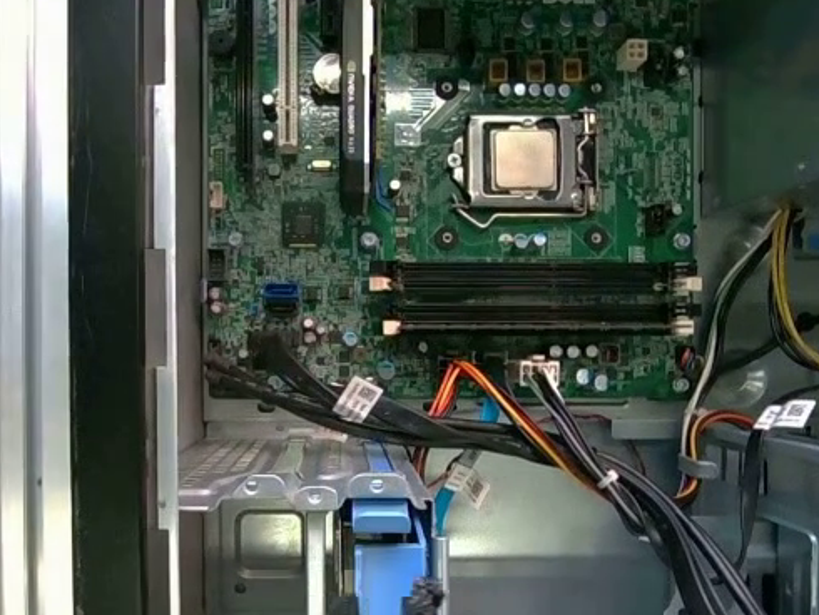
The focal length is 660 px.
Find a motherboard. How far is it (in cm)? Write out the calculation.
Location: (452, 137)
Edges: (208, 177), (694, 177)
Apparent span = 694 − 208 = 486 px
Physical span ≈ 24.3 cm
Depth = focal length × physical span / apparent span = 660 × 24.3 / 486 = 33.0 cm
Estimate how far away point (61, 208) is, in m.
0.346
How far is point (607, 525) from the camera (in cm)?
35.1
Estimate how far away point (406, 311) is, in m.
0.321
